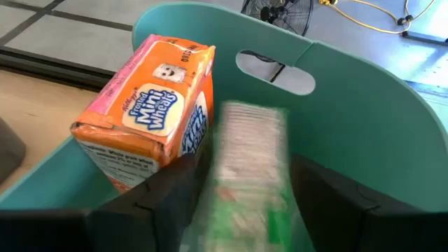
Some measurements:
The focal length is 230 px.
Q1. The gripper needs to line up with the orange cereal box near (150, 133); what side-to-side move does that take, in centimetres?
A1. left 4

